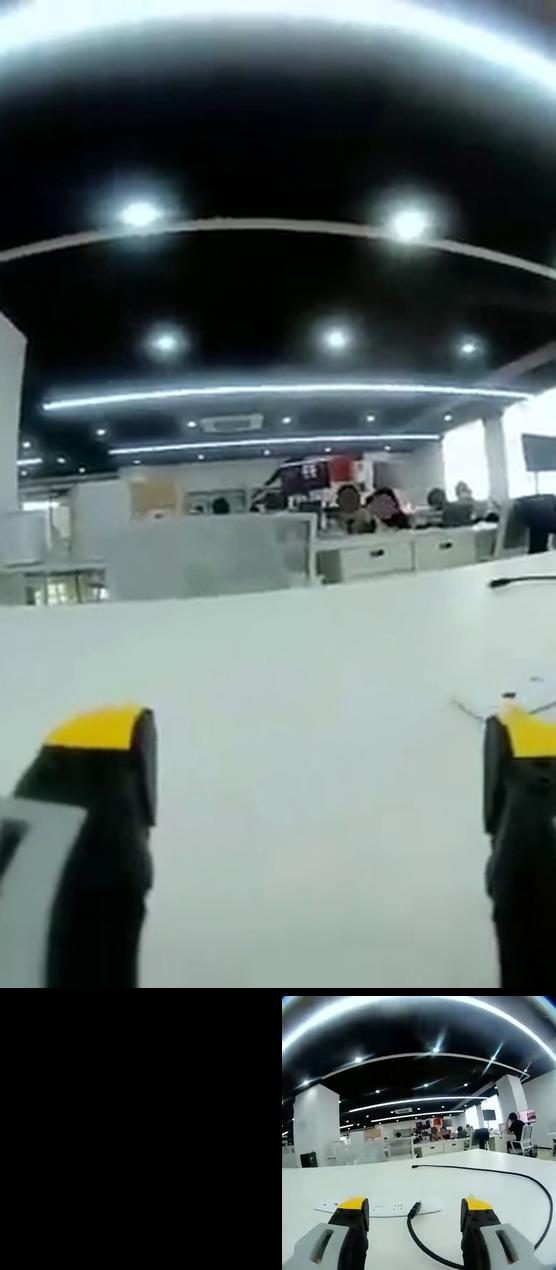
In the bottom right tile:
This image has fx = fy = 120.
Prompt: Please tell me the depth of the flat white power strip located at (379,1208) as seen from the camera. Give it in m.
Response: 0.21

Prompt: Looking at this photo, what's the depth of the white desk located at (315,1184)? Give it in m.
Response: 0.34

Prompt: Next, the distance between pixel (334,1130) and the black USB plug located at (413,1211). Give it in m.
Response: 3.36

